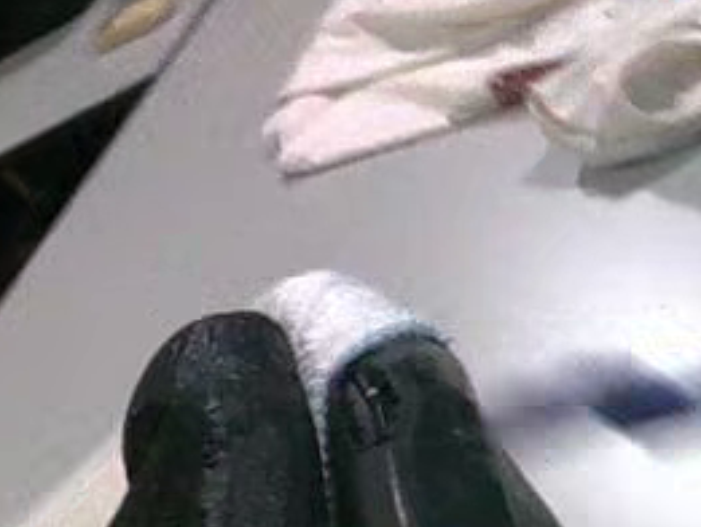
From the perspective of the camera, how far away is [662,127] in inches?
17.85

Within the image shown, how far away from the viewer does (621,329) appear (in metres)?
0.408

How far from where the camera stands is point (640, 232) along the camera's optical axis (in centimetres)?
44.2

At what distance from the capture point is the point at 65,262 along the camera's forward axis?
2.652 ft

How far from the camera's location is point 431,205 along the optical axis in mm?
554

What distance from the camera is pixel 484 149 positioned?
1.852ft

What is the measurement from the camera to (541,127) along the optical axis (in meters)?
0.499

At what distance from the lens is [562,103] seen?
48.2 centimetres

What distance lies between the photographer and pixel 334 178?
2.094 ft

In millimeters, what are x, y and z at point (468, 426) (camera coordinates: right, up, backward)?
(8, -11, -77)
